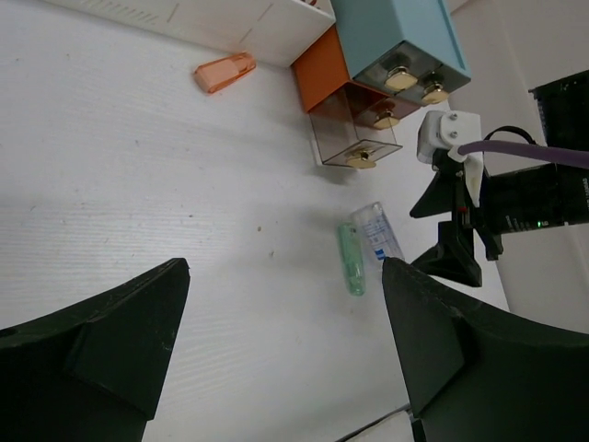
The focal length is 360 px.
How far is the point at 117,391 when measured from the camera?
0.301 feet

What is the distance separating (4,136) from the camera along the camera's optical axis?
9.19 inches

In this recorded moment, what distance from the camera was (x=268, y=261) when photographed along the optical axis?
13.64 inches

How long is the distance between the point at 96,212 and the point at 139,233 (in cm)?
3.3

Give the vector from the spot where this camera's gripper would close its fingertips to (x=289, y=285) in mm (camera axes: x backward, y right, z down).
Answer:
(-205, -2, 42)

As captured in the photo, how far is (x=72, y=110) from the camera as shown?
267 millimetres

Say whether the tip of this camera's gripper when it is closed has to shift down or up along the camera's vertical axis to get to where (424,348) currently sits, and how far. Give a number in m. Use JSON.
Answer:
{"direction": "down", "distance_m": 0.018}

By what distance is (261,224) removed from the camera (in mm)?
354

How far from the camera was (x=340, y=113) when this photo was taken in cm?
40.4

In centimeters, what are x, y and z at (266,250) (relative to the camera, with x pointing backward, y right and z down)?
(-34.8, -2.9, 2.3)

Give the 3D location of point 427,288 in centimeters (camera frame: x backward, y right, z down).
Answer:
(-10.3, 3.8, 1.8)

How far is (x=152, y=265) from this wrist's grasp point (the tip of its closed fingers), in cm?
16.2

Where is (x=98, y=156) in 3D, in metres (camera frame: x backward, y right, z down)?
(-0.270, -0.149, -0.053)

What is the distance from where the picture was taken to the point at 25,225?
8.96 inches

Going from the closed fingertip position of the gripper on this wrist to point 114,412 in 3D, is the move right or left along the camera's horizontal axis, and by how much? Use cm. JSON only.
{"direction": "left", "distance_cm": 4.0}

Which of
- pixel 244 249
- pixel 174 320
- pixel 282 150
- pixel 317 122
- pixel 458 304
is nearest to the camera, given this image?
pixel 458 304

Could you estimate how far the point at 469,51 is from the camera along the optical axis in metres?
0.78

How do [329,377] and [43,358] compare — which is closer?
[43,358]

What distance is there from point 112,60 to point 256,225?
18.7 cm

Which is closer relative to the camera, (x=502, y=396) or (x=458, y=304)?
(x=502, y=396)

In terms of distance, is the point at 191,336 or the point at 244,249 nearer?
the point at 191,336

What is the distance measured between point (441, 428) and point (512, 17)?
34.47 inches

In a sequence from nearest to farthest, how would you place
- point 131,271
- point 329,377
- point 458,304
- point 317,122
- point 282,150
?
point 458,304 < point 131,271 < point 329,377 < point 282,150 < point 317,122

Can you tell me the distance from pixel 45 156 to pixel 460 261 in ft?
1.12

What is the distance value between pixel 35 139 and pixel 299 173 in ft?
0.81

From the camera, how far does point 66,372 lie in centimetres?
7.2

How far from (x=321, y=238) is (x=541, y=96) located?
237 millimetres
